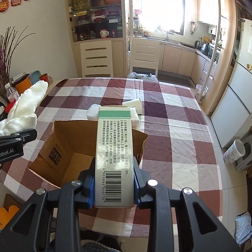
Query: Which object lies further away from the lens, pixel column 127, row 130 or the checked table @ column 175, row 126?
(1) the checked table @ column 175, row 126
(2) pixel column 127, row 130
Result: 1
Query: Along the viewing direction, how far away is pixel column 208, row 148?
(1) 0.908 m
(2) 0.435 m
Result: 2
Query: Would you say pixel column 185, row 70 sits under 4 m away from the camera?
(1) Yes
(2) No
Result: 1
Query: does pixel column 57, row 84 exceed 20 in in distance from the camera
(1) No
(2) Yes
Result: 2
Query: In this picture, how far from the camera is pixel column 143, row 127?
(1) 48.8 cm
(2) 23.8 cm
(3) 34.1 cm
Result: 1
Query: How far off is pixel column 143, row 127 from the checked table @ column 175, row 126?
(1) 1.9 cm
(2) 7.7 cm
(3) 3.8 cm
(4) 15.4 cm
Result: 4
